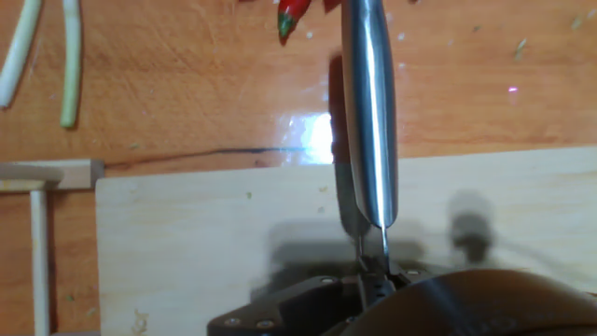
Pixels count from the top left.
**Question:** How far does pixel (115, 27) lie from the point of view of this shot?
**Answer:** Roughly 29.7 centimeters.

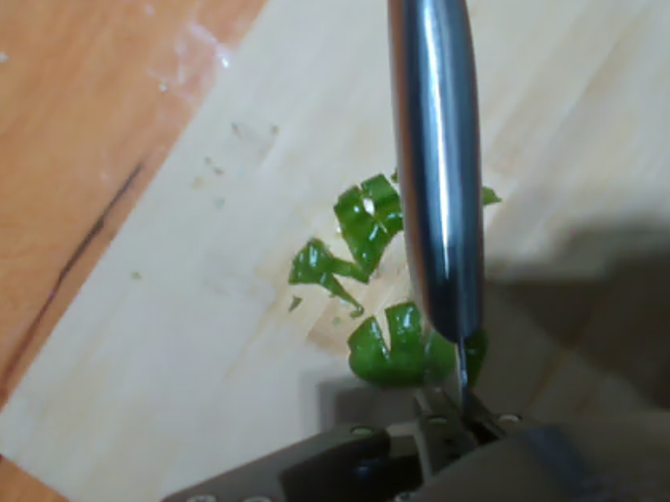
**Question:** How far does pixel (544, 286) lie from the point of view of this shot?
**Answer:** Roughly 30.9 centimeters.

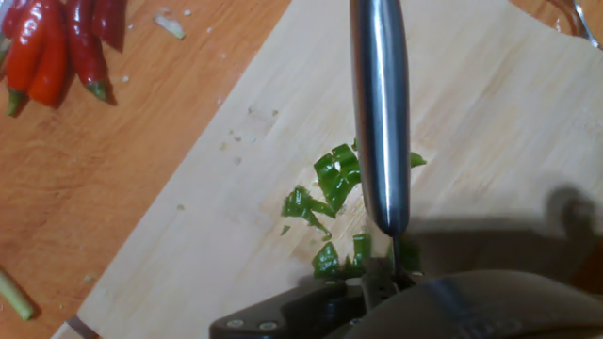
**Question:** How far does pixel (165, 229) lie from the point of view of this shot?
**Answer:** Roughly 27.0 centimeters.

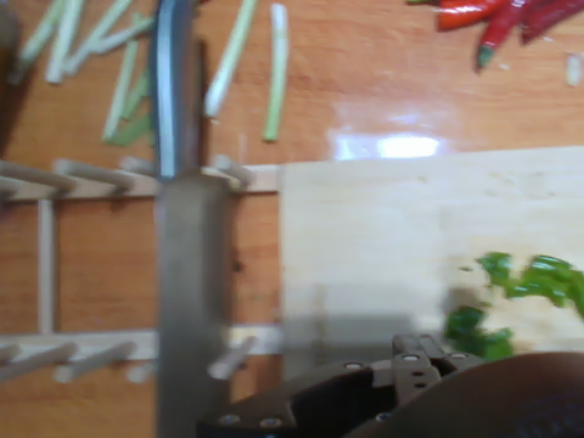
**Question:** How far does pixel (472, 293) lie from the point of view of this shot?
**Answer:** Roughly 37.1 centimeters.

